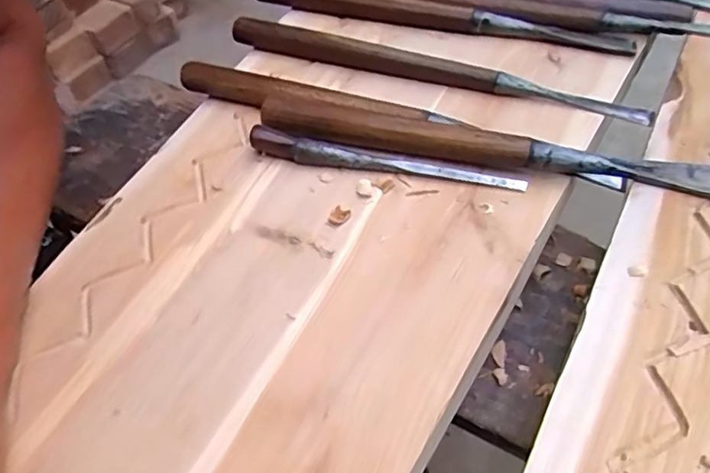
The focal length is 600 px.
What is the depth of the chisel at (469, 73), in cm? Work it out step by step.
Endpoints: (232, 28), (653, 112)
Actual size ≈ 25.6 cm
Apparent size = √((653 - 232)² + (112 - 28)²) = 429 px
Depth = focal length · actual size / apparent size = 600 · 25.6 / 429 = 35.8 cm
